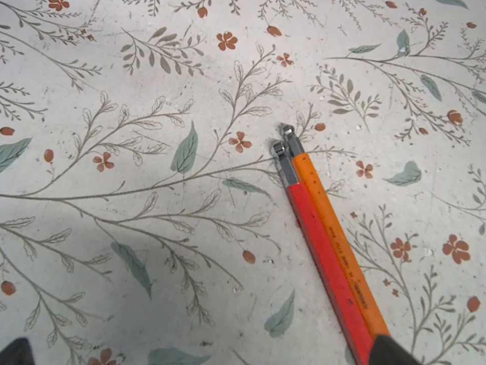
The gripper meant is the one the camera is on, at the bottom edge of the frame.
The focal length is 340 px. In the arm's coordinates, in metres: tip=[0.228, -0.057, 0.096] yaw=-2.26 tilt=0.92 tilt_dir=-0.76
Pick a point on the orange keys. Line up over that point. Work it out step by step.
Orange keys: pixel (341, 248)
Spot straight below the gripper: (181, 351)
Offset right in the image ≈ 0.088 m
Offset up in the image ≈ 0.048 m
Image right, in the arm's axes = (cos(yaw), sin(yaw)) = (cos(-2.26), sin(-2.26)) = (-0.636, -0.772)
Image up, in the arm's axes = (-sin(yaw), cos(yaw)) = (0.772, -0.636)
Move = offset right * image right + offset up * image up = 0.088 * (-0.636, -0.772) + 0.048 * (0.772, -0.636) = (-0.019, -0.098) m
Target = tip + move = (0.228, -0.057) + (-0.019, -0.098) = (0.209, -0.155) m
Distance to move = sqrt((-0.019)^2 + (-0.098)^2) = 0.100 m
Lined up to begin with (within 0.02 m)? 0.100 >= 0.02, so no
